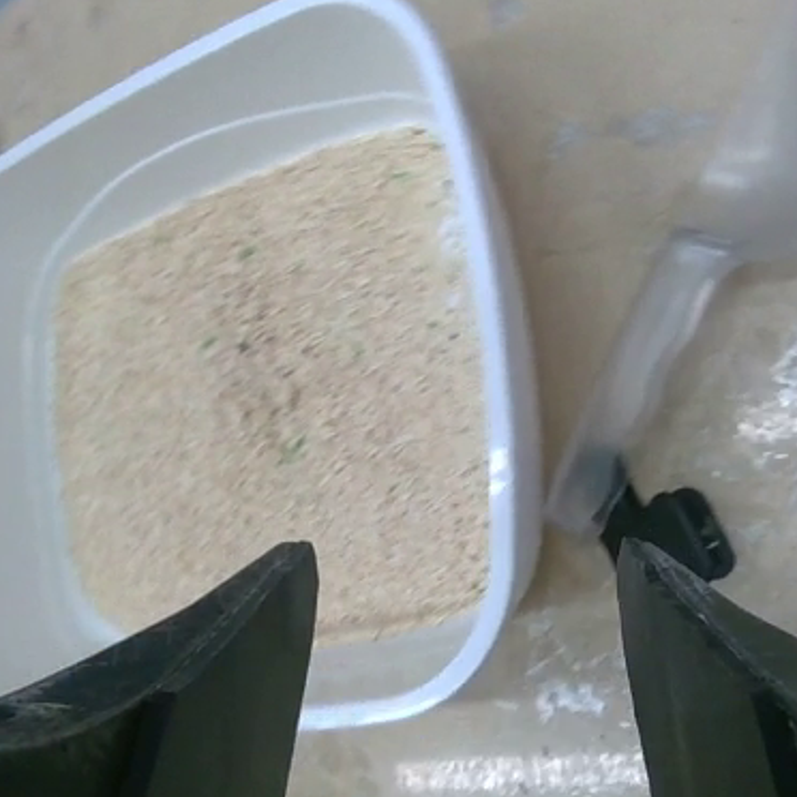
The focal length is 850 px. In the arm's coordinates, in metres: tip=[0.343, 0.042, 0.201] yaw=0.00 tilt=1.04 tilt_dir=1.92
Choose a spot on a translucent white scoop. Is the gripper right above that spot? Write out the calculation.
Translucent white scoop: at (780, 176)
Spot straight below the gripper: (716, 536)
Error right in the picture: about 0.031 m
Error up in the picture: about 0.117 m
Picture right, in the arm's axes = (cos(yaw), sin(yaw)) = (cos(0.00), sin(0.00)) = (1.000, 0.000)
Picture up, in the arm's axes = (-sin(yaw), cos(yaw)) = (0.000, 1.000)
Move = error right * picture right + error up * picture up = 0.031 * (1.000, 0.000) + 0.117 * (0.000, 1.000) = (0.031, 0.117) m
Goal = tip + move = (0.343, 0.042) + (0.031, 0.117) = (0.374, 0.159) m
Distance to move = sqrt(0.031^2 + 0.117^2) = 0.121 m
Lined up (within 0.02 m)? 0.121 >= 0.02, so no
